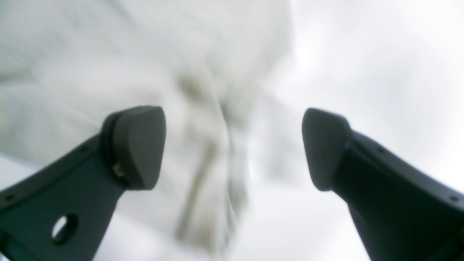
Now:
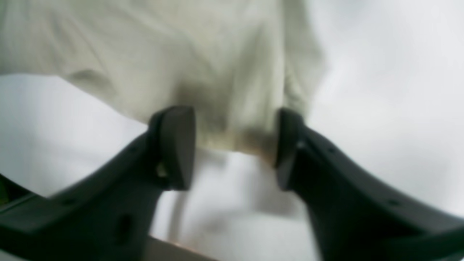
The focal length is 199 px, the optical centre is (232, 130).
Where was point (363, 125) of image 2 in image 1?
[290, 237]
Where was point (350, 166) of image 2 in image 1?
on the gripper
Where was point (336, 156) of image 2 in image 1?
on the gripper
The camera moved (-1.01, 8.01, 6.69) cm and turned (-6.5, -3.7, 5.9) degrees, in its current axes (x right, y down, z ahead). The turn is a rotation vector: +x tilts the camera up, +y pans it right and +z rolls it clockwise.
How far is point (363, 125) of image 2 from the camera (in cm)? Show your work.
Same point in image 1: (290, 237)
Lens distortion: small
Without the rotation = (290, 237) rotated by (6.5, 3.7, -5.9) degrees = (310, 205)
Parallax in y = 205 - 125 = 80 px
Pixels from centre = 205 - 130 = 75 px
Depth = (focal length × move down - pixels from centre × move ahead) / parallax = (199 × 8.01 - 75 × 6.69) / 80 = (1593.99 - 501.75) / 80 = 1092.24 / 80 = 13.7 cm
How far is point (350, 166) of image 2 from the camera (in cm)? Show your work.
Same point in image 1: it moves with the camera, so can't triangulate
Depth ≈ 6.6 cm
